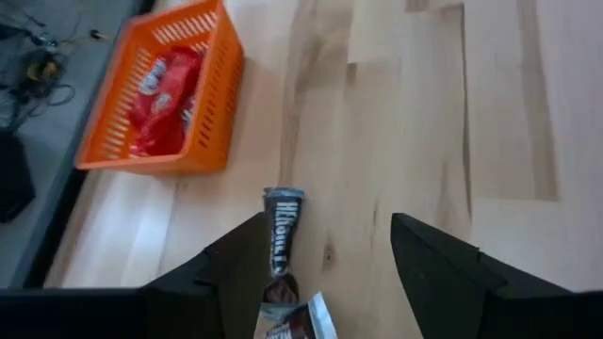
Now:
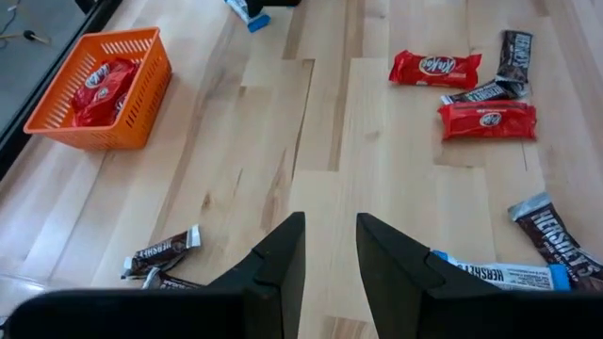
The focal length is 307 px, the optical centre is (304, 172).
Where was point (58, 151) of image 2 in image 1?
[123, 180]
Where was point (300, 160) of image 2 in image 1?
[477, 181]
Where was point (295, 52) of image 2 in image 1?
[425, 0]
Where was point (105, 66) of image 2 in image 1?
[160, 61]
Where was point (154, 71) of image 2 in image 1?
[225, 58]
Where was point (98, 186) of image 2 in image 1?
[175, 227]
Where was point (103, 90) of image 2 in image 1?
[163, 97]
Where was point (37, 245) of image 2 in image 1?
hidden
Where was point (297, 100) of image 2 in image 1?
[447, 75]
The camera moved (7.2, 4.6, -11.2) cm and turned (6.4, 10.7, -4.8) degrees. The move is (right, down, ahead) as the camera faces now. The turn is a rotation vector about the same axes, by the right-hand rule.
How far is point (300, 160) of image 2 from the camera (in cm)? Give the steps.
Same point in image 1: (477, 181)
Lens distortion: small
Corrected for the turn = (477, 181) rotated by (-6.4, -10.7, 4.8) degrees = (407, 225)
Shift in x = 407 - 300 = 107 px
Pixels from centre = 407 - 304 = 103 px
Depth = (focal length × move right - pixels from centre × move ahead) / shift = (307 × 7.2 - 103 × (-11.2)) / 107 = (2210.4 - (-1153.6)) / 107 = 3364 / 107 = 31.4 cm
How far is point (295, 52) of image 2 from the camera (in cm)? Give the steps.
Same point in image 1: (425, 0)
Lens distortion: small
Corrected for the turn = (425, 0) rotated by (-6.4, -10.7, 4.8) degrees = (369, 58)
Shift in x = 369 - 295 = 74 px
Pixels from centre = 369 - 304 = 65 px
Depth = (focal length × move right - pixels from centre × move ahead) / shift = (307 × 7.2 - 65 × (-11.2)) / 74 = (2210.4 - (-728)) / 74 = 2938.4 / 74 = 39.7 cm
